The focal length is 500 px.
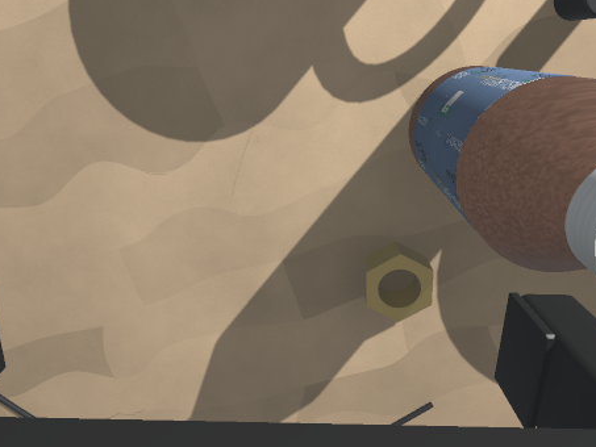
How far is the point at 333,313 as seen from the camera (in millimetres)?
270

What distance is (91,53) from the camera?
0.23 m

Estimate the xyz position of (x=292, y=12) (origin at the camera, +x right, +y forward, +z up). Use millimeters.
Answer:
(-2, 221, 93)

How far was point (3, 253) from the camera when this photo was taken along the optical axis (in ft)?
0.87

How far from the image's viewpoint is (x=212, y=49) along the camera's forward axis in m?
0.23

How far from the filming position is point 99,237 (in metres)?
0.26

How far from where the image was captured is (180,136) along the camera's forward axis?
0.24 metres

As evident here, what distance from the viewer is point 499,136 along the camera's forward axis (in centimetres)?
13.5

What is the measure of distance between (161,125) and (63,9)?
0.06 metres

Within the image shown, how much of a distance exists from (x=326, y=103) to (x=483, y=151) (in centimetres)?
10.9

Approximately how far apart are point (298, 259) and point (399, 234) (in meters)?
0.05

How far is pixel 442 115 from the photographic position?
0.605ft

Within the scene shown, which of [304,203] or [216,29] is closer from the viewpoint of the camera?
[216,29]

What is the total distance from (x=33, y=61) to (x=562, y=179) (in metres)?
0.23

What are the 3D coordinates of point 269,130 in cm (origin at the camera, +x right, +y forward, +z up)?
(-1.4, 23.9, 4.4)
